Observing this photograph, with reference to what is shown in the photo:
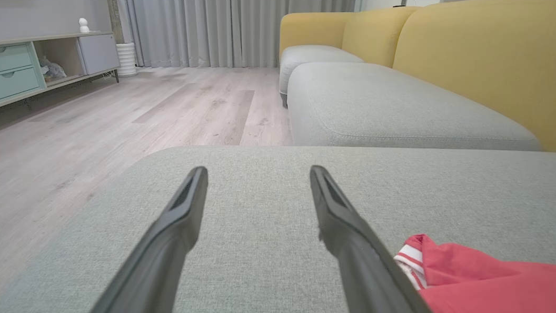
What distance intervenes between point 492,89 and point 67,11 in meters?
3.220

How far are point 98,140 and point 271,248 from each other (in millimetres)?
1456

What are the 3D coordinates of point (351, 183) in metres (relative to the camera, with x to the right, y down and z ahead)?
(0.094, 0.035, 0.339)

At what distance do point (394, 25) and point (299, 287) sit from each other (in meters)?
1.777

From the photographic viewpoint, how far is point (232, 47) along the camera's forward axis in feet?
11.555

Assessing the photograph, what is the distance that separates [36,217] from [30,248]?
0.162 meters

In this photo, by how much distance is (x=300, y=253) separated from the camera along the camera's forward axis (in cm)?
23.6

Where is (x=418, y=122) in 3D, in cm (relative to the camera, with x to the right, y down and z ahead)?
(34.1, -8.3, 64.9)

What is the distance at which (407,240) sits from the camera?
0.234 m

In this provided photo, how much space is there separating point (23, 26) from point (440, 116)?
9.170 feet

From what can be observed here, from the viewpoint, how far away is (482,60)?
2.969 feet

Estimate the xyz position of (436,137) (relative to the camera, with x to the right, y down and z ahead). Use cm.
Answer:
(36.5, -4.3, 61.7)

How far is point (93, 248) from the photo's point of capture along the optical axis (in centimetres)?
24.3

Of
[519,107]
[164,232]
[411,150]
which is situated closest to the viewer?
[164,232]

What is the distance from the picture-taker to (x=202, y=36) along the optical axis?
11.276 feet

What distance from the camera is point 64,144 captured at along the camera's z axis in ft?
4.147

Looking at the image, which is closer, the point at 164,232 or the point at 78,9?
the point at 164,232

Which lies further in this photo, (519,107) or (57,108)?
(57,108)

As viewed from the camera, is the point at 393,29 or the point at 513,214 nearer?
the point at 513,214

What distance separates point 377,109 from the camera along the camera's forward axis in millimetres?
702

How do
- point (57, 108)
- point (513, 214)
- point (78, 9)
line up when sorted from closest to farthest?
point (513, 214)
point (57, 108)
point (78, 9)

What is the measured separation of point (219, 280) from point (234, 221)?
0.070 m

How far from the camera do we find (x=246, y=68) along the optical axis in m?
3.520
